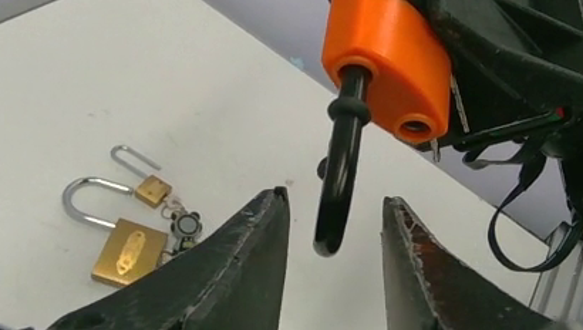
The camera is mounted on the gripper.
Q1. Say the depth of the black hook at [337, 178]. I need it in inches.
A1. 5.5 in

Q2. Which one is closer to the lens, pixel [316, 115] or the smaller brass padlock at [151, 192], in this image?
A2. The smaller brass padlock at [151, 192]

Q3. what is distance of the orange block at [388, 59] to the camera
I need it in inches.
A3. 5.9 in

